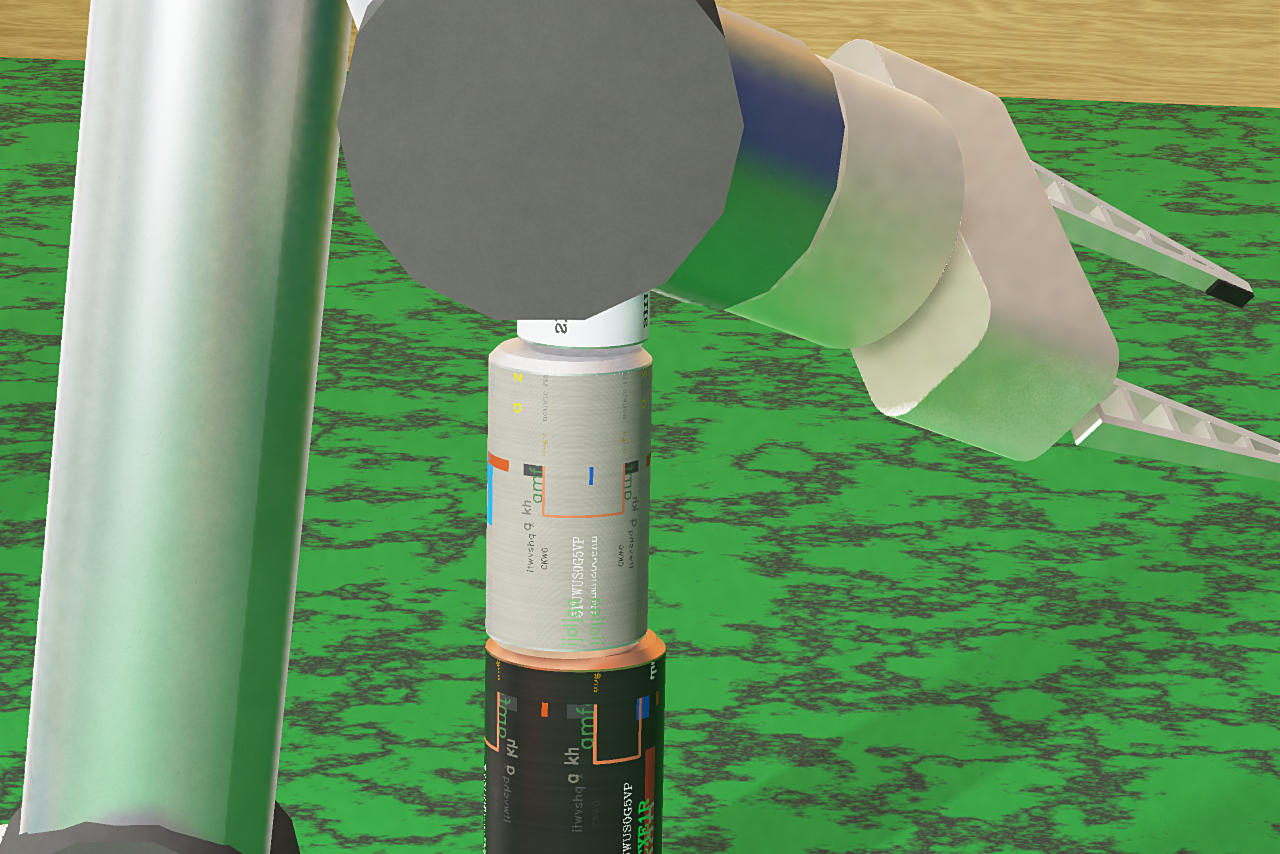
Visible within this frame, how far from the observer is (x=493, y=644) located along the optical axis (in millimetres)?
1781

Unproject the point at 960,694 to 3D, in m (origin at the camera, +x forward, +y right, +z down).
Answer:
(2.246, 0.165, 0.138)

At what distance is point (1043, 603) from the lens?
95.71 inches

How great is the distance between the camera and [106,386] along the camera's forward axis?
4.062ft

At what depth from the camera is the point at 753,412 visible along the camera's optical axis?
2.911 metres

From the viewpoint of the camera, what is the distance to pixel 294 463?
1.259 metres

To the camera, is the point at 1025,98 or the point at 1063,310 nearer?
the point at 1063,310

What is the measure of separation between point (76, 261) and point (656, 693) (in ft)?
1.898

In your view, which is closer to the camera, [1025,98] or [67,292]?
[67,292]

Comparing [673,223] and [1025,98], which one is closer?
[673,223]

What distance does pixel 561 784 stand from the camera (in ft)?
5.788

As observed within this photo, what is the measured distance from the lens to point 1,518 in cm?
258.1

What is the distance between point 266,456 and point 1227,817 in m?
0.903

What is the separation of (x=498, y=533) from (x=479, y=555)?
76.1cm

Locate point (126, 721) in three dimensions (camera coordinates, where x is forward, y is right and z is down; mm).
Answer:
(1253, -148, 85)

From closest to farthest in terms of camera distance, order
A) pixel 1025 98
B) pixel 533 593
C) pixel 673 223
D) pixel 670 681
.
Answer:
pixel 673 223
pixel 533 593
pixel 670 681
pixel 1025 98

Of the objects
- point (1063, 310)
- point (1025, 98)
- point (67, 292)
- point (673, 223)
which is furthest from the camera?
point (1025, 98)

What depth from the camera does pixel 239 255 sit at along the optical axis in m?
1.227

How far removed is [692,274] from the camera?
1.101 meters

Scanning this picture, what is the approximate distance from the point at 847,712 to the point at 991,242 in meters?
1.081

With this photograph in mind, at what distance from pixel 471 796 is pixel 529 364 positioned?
0.385 meters

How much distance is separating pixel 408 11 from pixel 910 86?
7.71 inches

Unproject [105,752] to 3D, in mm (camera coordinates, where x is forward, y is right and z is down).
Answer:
(1257, -154, 94)
